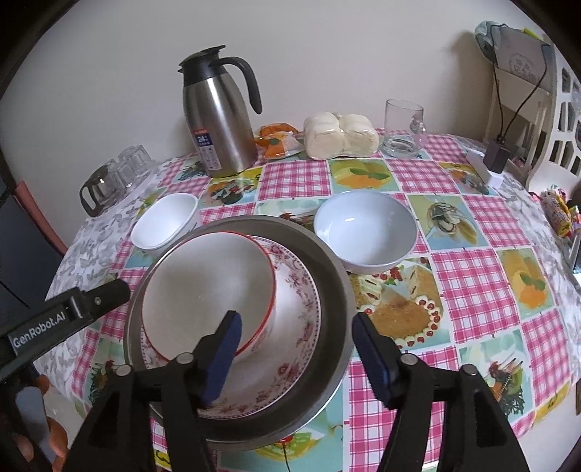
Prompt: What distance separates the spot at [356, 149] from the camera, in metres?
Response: 0.387 metres

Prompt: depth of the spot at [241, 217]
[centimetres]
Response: 24.7 centimetres

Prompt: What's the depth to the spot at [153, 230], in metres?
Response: 0.305 metres

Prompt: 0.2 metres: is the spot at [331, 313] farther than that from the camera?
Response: No

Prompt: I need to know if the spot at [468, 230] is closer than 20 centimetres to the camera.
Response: No

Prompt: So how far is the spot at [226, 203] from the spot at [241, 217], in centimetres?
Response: 14.5 centimetres

